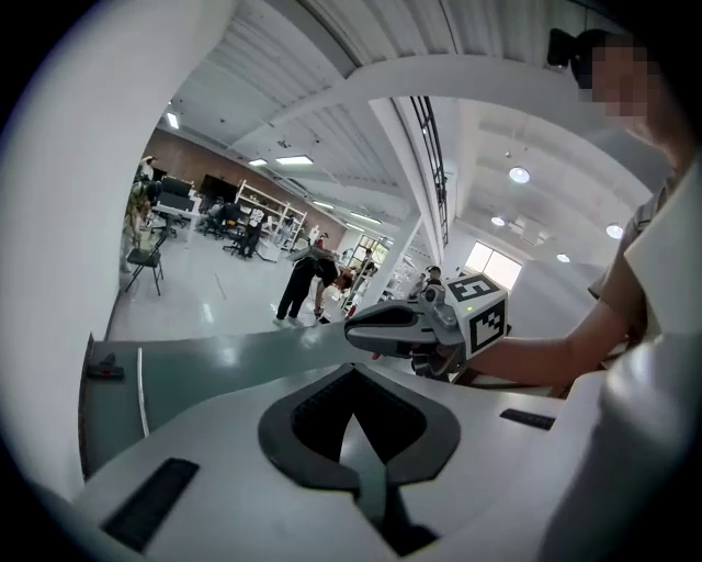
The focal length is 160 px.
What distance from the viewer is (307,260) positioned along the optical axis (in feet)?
7.345

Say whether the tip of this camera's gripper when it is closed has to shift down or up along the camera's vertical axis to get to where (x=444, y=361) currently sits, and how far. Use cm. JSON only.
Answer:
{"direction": "down", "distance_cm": 4.6}

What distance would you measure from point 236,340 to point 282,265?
4.212 metres

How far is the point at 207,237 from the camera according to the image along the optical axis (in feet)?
12.903

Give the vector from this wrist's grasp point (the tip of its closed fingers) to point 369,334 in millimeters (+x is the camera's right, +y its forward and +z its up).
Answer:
(13, 73, -4)

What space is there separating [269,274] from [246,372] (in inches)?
125.84

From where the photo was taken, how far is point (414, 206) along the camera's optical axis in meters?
2.748

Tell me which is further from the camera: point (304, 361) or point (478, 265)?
point (478, 265)

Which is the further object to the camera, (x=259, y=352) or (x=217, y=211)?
(x=217, y=211)

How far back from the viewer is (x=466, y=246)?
6.677m

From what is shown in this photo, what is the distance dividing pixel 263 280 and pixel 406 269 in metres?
3.484

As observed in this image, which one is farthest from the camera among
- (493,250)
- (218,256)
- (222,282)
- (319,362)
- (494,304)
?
(493,250)

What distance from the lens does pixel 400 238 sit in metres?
3.085

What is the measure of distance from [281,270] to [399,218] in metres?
3.764

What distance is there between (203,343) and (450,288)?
5.437ft

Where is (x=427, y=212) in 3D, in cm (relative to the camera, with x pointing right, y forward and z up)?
(155.9, 305.2, 144.9)

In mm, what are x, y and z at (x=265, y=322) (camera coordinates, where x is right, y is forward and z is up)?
(-1238, 2244, -568)

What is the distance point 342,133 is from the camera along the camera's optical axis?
1946 millimetres

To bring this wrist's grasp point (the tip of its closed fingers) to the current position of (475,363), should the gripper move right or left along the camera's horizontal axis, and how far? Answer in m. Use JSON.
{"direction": "right", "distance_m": 0.168}

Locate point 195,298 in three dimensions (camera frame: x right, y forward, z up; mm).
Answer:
(-2146, 1804, -202)

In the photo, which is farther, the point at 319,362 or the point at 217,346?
the point at 319,362

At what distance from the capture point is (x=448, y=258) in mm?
7119

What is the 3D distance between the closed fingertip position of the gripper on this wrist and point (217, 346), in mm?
1579

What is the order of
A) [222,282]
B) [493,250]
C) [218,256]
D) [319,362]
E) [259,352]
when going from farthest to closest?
[493,250] → [218,256] → [222,282] → [319,362] → [259,352]

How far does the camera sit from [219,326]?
5.492ft

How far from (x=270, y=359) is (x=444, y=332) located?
155.6 cm

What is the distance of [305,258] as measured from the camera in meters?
2.262
